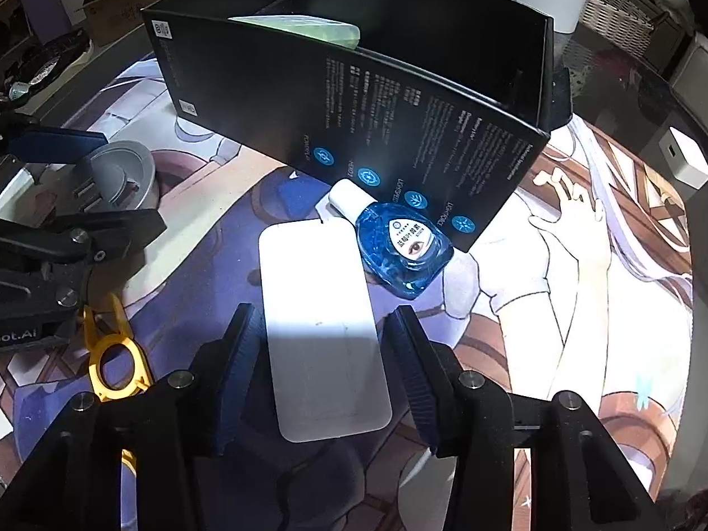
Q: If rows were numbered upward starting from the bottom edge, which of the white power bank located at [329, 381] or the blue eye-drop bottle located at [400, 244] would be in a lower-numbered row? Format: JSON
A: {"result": "the white power bank"}
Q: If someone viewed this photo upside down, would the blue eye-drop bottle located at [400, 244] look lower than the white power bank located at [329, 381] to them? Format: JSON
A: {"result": "yes"}
